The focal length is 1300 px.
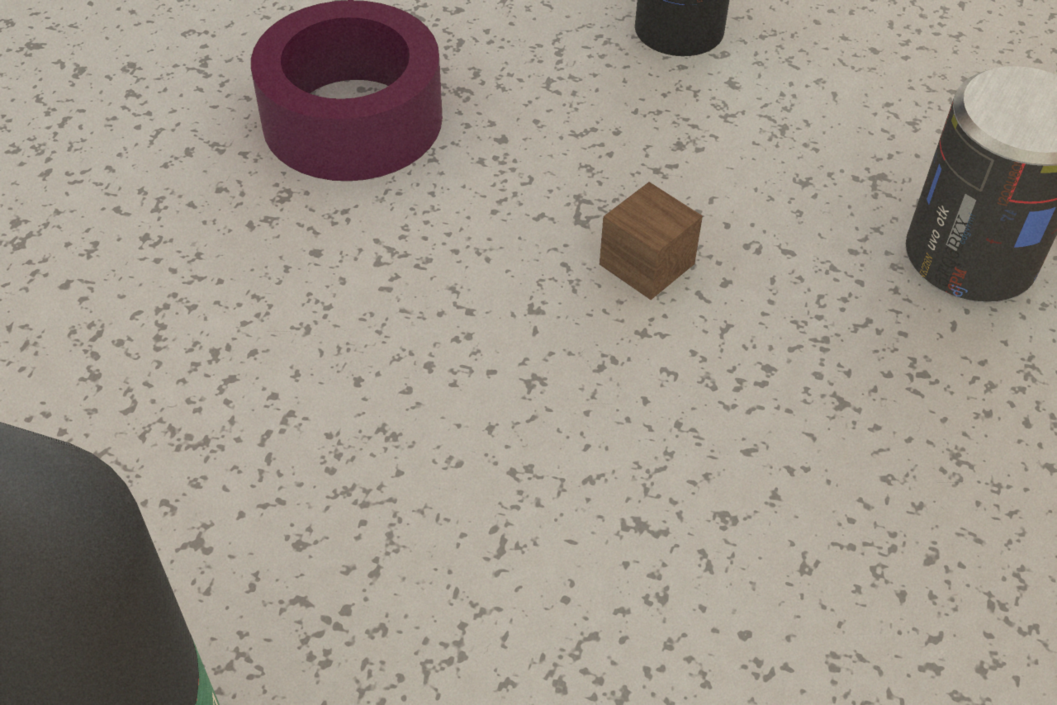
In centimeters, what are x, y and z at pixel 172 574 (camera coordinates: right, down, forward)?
(-16.5, 10.3, 60.2)

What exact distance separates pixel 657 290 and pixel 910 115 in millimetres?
228

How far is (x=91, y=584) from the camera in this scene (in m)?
0.324

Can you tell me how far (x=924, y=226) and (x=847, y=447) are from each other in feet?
0.453

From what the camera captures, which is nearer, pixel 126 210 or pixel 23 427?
pixel 23 427

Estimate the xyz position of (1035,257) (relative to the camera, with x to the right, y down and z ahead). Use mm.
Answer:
(269, -51, 688)

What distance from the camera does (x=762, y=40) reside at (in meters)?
0.860

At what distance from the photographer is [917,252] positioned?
71.8cm

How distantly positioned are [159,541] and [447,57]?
0.384 m

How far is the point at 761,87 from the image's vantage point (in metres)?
0.828

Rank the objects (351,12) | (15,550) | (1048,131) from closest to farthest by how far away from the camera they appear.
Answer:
1. (15,550)
2. (1048,131)
3. (351,12)

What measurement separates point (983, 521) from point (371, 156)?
1.283 feet

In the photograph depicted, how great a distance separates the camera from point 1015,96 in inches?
25.84

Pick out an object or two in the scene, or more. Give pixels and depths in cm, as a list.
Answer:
- cube (650,239): 68.9 cm

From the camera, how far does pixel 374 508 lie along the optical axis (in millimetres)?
626

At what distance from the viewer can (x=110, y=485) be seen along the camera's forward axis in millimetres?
347

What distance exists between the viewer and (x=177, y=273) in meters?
0.721

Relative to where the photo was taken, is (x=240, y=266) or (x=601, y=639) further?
(x=240, y=266)
